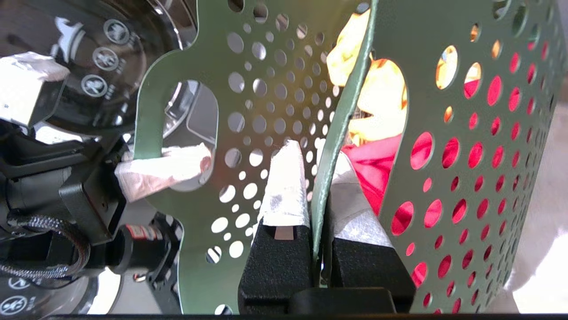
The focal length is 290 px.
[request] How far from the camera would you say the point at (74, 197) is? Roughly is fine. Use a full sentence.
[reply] The distance between the camera and the point at (74, 197) comes out to 8 inches.
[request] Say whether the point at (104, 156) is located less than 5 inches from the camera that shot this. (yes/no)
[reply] No.
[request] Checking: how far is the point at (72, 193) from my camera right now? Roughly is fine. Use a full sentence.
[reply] By my estimate, the point at (72, 193) is 8 inches from the camera.
